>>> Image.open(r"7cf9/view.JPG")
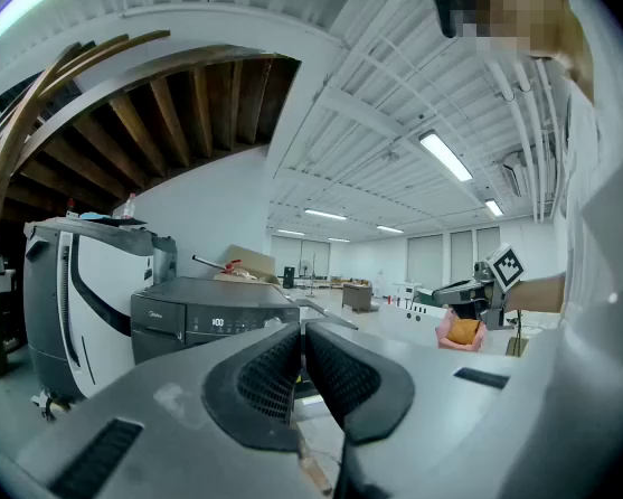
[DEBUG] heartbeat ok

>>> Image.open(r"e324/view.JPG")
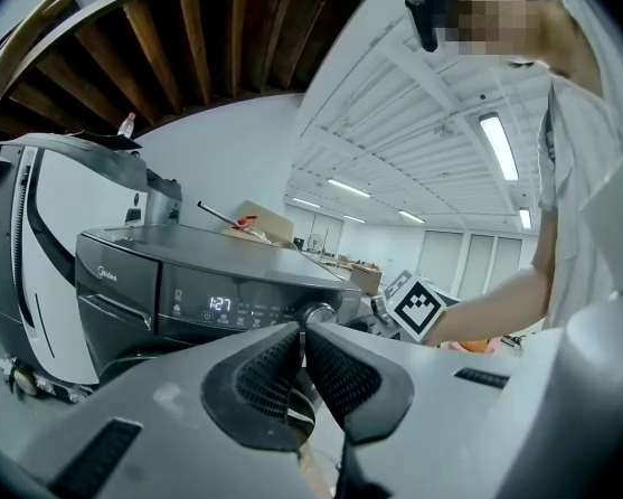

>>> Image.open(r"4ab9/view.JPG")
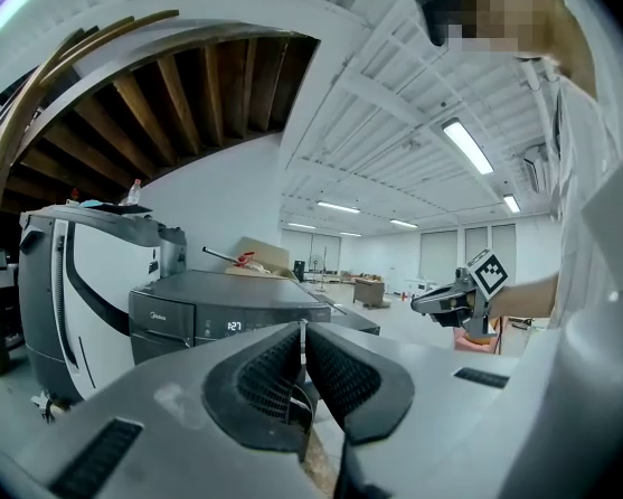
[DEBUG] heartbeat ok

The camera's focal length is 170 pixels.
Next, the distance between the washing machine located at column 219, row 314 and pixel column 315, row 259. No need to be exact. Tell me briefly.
Somewhere around 532 cm.

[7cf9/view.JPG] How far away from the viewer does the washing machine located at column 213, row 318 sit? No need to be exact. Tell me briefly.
Its depth is about 45 cm.

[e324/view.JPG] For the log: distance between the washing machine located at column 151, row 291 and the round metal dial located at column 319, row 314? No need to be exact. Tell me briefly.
That's roughly 28 cm.

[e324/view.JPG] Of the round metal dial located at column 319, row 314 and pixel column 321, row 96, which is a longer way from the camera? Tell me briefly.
The more distant is pixel column 321, row 96.

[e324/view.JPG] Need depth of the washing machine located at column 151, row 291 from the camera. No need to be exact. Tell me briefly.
Estimated at 19 cm.

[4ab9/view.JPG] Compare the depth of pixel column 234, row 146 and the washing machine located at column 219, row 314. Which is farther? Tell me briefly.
It would be pixel column 234, row 146.

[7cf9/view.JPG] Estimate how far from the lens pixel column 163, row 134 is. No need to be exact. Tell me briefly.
Estimated at 89 cm.

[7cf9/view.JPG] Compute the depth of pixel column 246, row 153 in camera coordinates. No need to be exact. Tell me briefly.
Roughly 181 cm from the viewpoint.

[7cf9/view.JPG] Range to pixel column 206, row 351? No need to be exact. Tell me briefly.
Somewhere near 7 cm.

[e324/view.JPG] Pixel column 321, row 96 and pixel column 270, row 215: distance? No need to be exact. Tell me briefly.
About 133 cm, straight-line.

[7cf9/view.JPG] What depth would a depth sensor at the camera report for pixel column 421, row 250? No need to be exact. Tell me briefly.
Somewhere near 520 cm.

